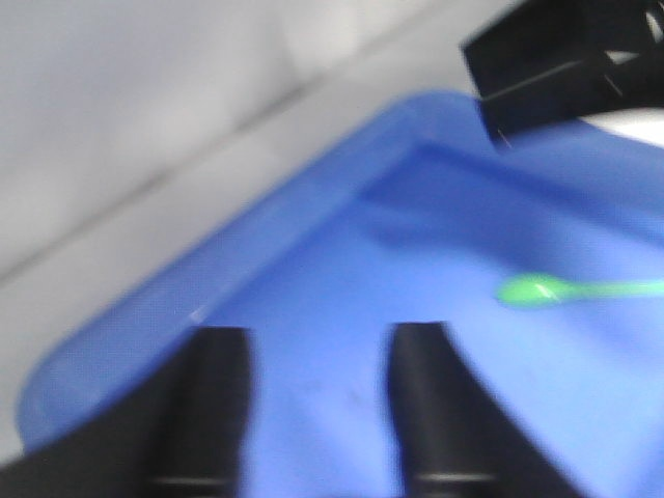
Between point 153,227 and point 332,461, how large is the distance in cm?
23.3

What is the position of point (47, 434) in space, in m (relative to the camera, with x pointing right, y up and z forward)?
(-0.125, -0.095, 0.235)

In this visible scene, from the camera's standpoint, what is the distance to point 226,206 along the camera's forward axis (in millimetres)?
382

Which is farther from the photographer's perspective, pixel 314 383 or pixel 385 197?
pixel 385 197

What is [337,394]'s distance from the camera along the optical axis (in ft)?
0.80

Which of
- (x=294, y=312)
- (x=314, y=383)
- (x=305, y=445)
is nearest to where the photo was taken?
(x=305, y=445)

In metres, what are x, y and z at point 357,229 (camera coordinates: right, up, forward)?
(0.023, -0.002, 0.322)

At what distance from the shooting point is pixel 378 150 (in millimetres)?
357

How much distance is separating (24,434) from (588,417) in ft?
0.82

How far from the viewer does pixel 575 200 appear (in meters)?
0.30

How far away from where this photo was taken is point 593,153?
288 mm

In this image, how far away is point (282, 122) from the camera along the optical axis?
0.45 meters

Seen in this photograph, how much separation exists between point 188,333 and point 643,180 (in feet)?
0.86

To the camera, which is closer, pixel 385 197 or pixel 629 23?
pixel 629 23

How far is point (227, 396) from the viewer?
0.09 m

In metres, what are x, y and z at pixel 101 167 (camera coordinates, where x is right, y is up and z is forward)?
(-0.169, 0.046, 0.396)

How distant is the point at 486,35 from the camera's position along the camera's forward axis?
0.694ft

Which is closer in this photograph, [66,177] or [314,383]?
[314,383]

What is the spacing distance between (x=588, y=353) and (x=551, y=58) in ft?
0.43

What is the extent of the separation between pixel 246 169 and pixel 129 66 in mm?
114

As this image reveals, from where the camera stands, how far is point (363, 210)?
0.33 metres

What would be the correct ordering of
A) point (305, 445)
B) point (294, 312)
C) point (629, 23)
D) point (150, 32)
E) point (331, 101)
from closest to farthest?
point (629, 23), point (305, 445), point (294, 312), point (150, 32), point (331, 101)

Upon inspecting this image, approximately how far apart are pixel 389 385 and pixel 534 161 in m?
0.26
